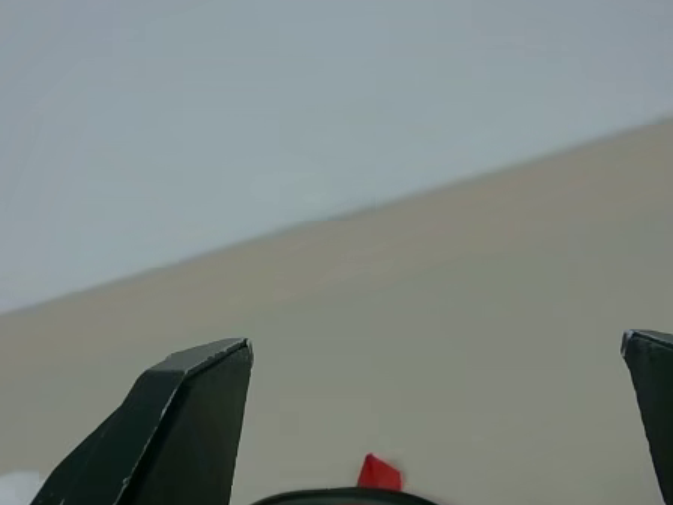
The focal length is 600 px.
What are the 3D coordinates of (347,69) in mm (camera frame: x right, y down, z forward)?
(12, -178, 593)

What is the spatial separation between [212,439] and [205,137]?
597 mm

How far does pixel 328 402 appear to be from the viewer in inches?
13.74

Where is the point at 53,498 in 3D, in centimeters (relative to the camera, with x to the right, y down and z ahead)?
(-2.9, 2.5, 5.9)

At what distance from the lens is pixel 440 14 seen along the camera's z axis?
1.837 feet

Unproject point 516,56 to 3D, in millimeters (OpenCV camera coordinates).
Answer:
(172, -187, 569)

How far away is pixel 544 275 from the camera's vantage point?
1.270ft

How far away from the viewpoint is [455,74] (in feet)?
1.913

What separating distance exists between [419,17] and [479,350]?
1.167 ft

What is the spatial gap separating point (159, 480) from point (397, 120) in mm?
575

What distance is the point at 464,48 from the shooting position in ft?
1.875

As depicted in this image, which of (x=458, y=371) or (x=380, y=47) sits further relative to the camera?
(x=380, y=47)

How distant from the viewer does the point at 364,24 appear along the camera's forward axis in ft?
1.875

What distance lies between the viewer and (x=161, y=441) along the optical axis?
0.065m

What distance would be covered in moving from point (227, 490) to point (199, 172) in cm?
60.6

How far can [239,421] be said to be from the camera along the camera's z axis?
0.096 meters

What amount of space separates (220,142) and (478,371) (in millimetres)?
423

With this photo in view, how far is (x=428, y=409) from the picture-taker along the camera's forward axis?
1.018 feet

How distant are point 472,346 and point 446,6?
1.158 ft
